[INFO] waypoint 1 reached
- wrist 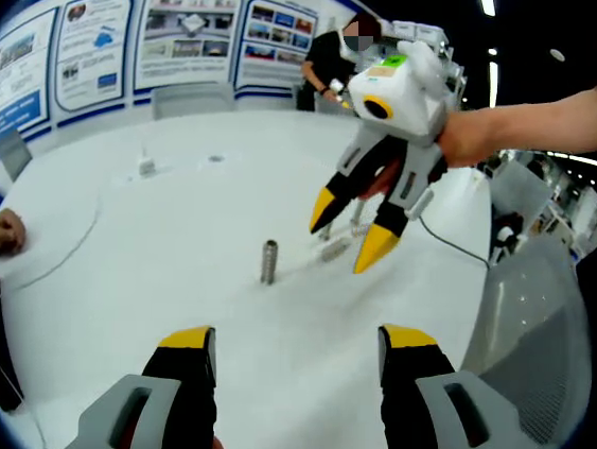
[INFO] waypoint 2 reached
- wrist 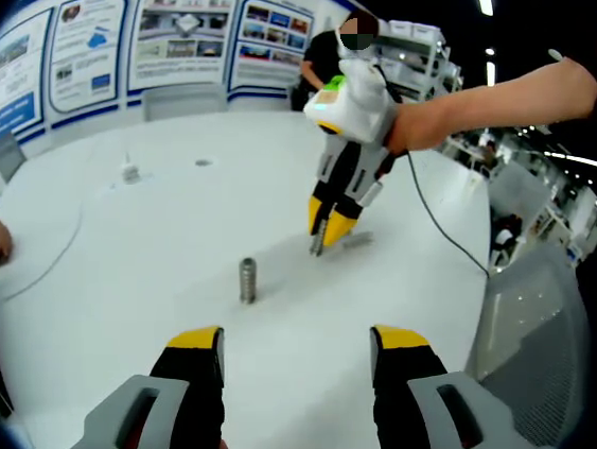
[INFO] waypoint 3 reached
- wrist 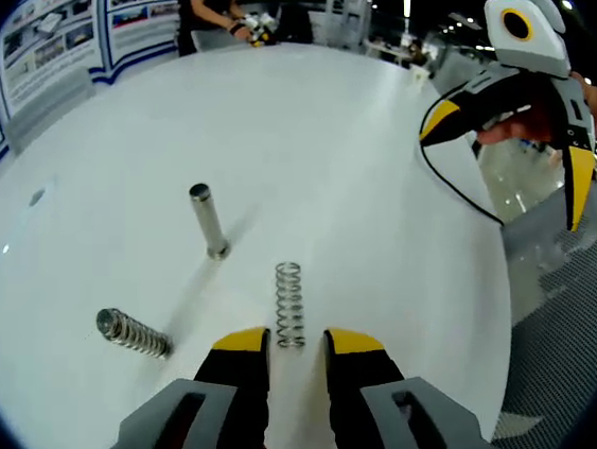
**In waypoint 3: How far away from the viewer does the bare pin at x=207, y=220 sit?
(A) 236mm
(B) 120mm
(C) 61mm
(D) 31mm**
(B) 120mm

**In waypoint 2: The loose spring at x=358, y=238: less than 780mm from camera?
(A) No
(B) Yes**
(B) Yes

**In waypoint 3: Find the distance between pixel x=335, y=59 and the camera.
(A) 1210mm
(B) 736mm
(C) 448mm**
(B) 736mm

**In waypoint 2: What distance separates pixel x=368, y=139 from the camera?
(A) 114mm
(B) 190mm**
(B) 190mm

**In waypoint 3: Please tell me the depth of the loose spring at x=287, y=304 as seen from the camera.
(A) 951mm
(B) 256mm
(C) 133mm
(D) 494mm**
(C) 133mm

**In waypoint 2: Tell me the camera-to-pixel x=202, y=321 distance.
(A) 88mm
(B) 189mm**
(B) 189mm

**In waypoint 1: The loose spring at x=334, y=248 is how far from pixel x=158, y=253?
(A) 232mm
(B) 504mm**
(A) 232mm

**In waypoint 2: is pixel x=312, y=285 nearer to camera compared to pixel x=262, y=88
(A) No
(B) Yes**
(B) Yes

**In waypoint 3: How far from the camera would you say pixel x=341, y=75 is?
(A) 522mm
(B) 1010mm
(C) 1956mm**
(A) 522mm

